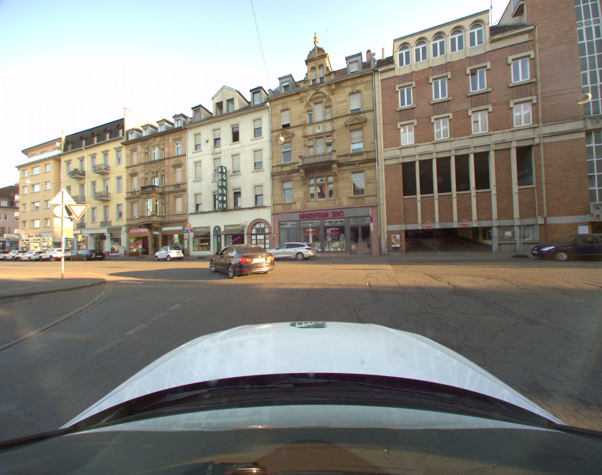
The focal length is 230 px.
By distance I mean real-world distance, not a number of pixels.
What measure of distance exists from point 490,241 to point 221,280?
2100 cm

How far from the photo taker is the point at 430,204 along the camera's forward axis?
1897 cm

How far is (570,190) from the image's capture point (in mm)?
15835

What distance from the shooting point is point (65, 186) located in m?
37.0

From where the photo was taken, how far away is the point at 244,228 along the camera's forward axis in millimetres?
24902

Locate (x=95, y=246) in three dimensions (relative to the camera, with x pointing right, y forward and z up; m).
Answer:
(-32.88, 35.24, -1.64)

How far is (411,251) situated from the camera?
2073 cm

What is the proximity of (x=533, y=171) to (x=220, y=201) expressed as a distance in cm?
2764

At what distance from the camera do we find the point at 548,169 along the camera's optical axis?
1629 centimetres

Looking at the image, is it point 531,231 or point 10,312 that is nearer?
point 10,312

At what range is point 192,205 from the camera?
27495mm

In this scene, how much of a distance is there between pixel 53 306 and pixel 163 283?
3.22m

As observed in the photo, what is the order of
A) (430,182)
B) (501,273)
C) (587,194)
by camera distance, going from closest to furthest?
(501,273), (587,194), (430,182)

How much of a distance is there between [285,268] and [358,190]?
1926cm

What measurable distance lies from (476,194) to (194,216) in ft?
94.0

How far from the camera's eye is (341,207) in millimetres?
21132

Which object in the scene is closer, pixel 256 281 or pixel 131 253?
pixel 256 281

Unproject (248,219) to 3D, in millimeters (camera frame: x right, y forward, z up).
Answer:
(-6201, 24766, 1783)

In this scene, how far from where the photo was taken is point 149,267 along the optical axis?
16009mm

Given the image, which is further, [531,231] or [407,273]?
[531,231]

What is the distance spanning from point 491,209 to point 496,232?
1.87 metres

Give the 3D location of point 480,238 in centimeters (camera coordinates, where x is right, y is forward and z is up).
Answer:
(1600, 2056, -24)

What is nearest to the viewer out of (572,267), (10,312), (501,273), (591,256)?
(10,312)
